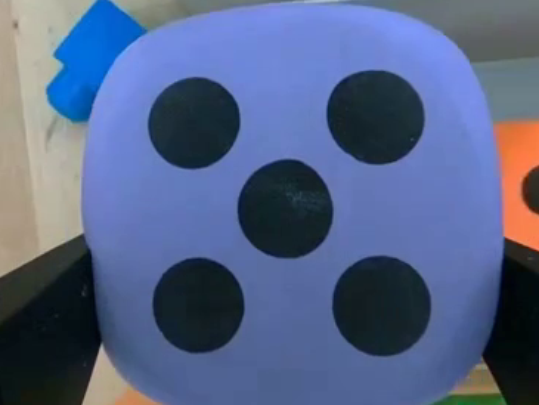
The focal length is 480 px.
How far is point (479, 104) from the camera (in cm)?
8.3
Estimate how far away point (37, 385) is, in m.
0.070
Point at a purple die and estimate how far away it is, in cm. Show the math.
Pixel: (294, 209)
Edges: (84, 214), (501, 214)
Span in pixels = 501 - 84 = 417 px
Physical span: about 7.3 cm
Depth = focal length * physical span / span in pixels = 480 * 7.3 / 417 = 8.4 cm
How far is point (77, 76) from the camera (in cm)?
22.0
